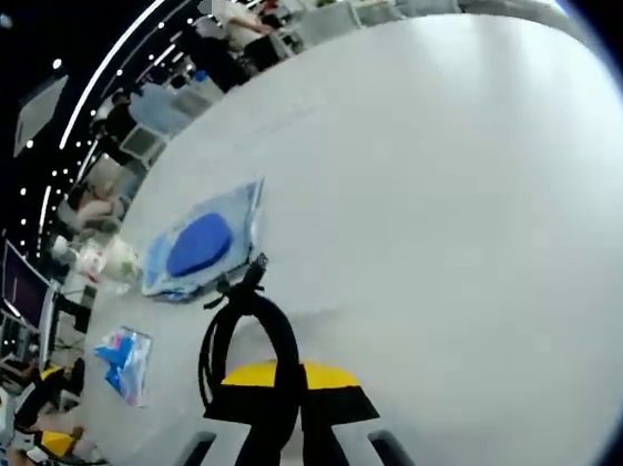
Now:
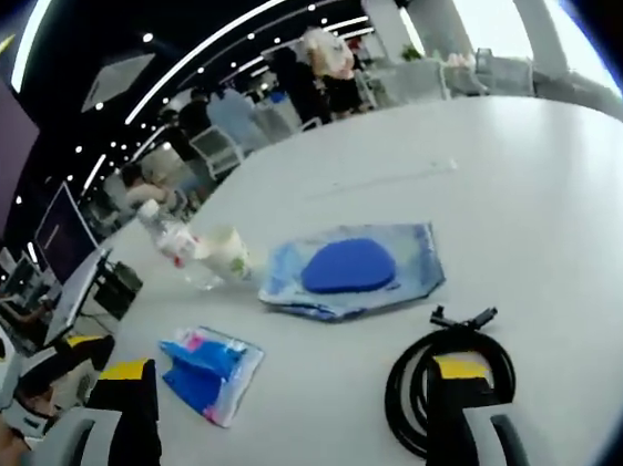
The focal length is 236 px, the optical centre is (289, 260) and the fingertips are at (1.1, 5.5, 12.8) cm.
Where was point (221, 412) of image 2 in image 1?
[130, 396]
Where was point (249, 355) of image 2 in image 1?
[139, 345]
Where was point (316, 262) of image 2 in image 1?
[176, 248]
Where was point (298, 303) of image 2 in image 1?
[164, 291]
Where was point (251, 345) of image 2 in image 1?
[143, 336]
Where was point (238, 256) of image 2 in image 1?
[125, 260]
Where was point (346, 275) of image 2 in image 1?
[194, 254]
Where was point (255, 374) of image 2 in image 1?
[148, 359]
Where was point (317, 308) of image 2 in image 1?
[174, 292]
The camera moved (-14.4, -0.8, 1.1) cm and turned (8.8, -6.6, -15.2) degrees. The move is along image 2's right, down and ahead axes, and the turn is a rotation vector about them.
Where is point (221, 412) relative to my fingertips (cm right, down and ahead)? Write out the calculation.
In image 1: (130, 396)
Lens distortion: too large to triangulate
Depth ≈ 19.3 cm
Right of the camera ≈ -6.8 cm
Down from the camera ≈ 15.3 cm
From the fingertips = (right, down, depth) − fingertips = (-6.8, 15.3, 19.3) − (1.1, 5.5, 12.8) = (-7.9, 9.8, 6.5) cm
Would closing now pinch that exact spot? no
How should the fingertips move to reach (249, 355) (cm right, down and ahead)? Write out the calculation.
In image 1: (139, 345)
Lens distortion: too large to triangulate
Depth ≈ 23.3 cm
Right of the camera ≈ -4.2 cm
Down from the camera ≈ 10.1 cm
From the fingertips = (right, down, depth) − fingertips = (-4.2, 10.1, 23.3) − (1.1, 5.5, 12.8) = (-5.3, 4.6, 10.5) cm
Would closing now pinch that exact spot? no
